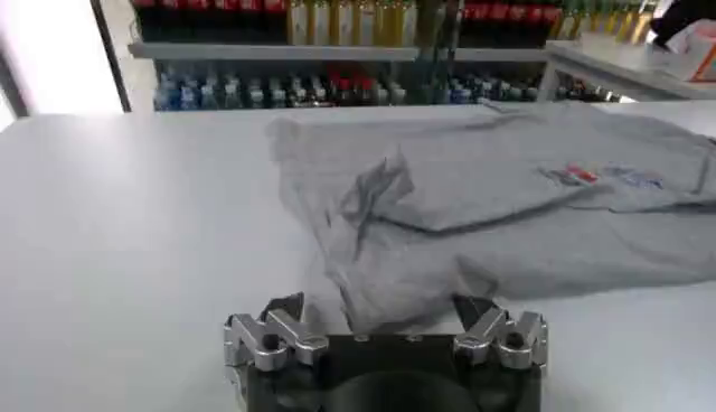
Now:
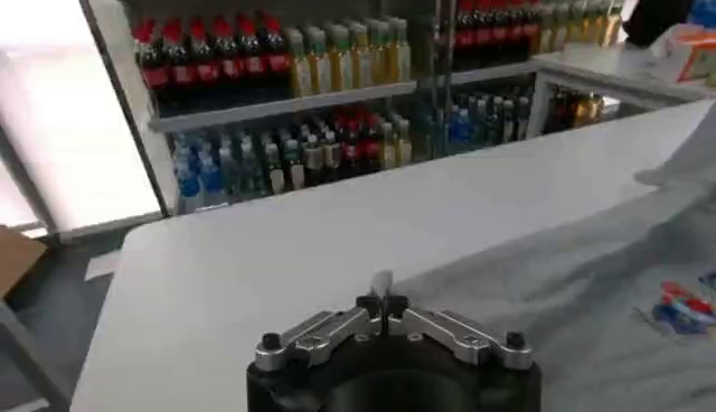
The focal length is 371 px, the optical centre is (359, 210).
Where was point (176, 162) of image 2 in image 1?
[157, 93]
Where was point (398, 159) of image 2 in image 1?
hidden
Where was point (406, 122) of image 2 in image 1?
[403, 92]
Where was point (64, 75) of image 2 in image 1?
out of view
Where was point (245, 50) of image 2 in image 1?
out of view
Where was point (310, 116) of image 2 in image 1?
[304, 71]
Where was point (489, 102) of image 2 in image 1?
[495, 87]
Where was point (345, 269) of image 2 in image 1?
[226, 182]
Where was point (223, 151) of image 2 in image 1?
[206, 89]
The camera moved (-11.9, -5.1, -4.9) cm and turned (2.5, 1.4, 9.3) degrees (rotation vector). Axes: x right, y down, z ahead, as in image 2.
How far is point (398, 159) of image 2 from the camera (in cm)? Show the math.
In image 1: hidden, so can't triangulate
Estimated depth ≈ 144.9 cm
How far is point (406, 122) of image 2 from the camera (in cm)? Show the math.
In image 1: (403, 92)
Lens distortion: small
Without the rotation = (403, 92) rotated by (-2.5, -1.4, -9.3) degrees = (375, 105)
Shift in x = 375 - 406 = -31 px
Pixels from centre = 375 - 359 = 16 px
Depth = (focal length * move right - pixels from centre * move ahead) / shift = (371 * (-11.9) - 16 * (-4.9)) / (-31) = (-4414.9 - (-78.4)) / (-31) = -4336.5 / (-31) = 139.9 cm
